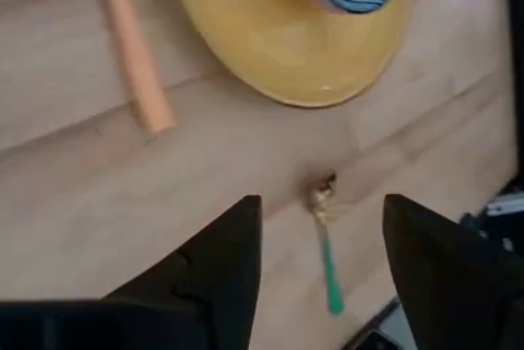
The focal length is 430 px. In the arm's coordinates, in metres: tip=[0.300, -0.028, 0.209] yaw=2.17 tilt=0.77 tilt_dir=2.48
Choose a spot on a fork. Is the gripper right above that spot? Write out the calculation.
Fork: pixel (131, 60)
Spot straight below the gripper: (75, 143)
Error right in the picture ≈ 0.038 m
Error up in the picture ≈ 0.052 m
Picture right, in the arm's axes = (cos(yaw), sin(yaw)) = (cos(2.17), sin(2.17)) = (-0.564, 0.826)
Picture up, in the arm's axes = (-sin(yaw), cos(yaw)) = (-0.826, -0.564)
Move = error right · picture right + error up · picture up = 0.038 · (-0.564, 0.826) + 0.052 · (-0.826, -0.564) = (-0.064, 0.002) m
Target = tip + move = (0.300, -0.028) + (-0.064, 0.002) = (0.236, -0.026) m
Length of the move = √((-0.064)² + 0.002²) = 0.064 m
Lined up (within 0.02 m)? 0.064 ≥ 0.02, so no
